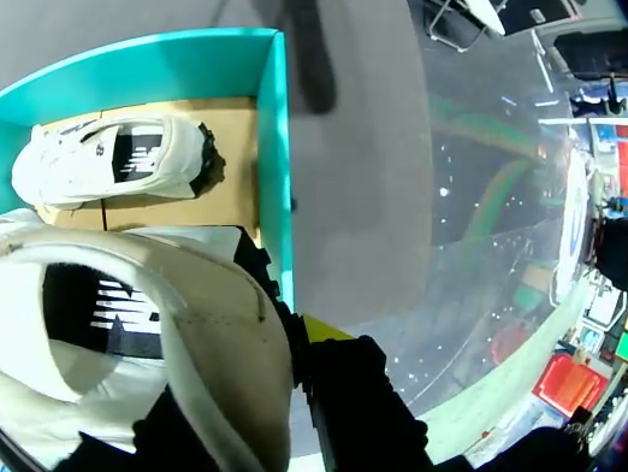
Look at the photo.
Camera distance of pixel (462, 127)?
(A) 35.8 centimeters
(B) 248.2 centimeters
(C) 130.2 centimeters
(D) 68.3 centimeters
C
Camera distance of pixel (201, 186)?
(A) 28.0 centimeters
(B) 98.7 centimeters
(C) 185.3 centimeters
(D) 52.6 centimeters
A
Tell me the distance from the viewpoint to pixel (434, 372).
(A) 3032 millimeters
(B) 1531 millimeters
B
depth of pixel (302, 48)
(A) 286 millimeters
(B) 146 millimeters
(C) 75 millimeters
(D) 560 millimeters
A
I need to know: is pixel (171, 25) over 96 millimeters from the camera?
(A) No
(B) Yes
B
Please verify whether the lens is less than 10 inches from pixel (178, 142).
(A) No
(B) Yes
B
